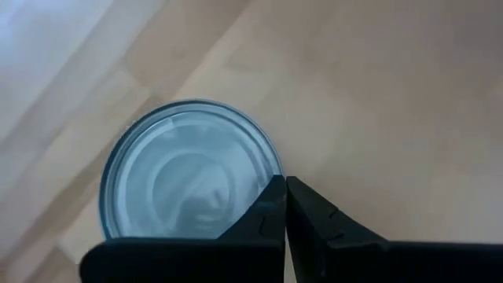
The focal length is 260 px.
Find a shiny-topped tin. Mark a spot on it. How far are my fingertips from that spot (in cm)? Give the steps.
Where the fingertips would meet: pixel (277, 188), depth ≈ 11.0 cm
Shiny-topped tin: pixel (192, 164), depth ≈ 12.3 cm
Forward = object depth - fingertip depth = 12.3 - 11.0 = 1.3 cm
Right of the fingertips ≈ -3.9 cm
Down from the fingertips ≈ -0.9 cm
Straight-line distance = √(forward² + right² + down²) = √(1.3² + (-3.9)² + (-0.9)²) = 4.2 cm
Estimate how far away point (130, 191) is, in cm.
12.2
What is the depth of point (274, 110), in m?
0.128
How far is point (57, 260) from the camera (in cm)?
13.3
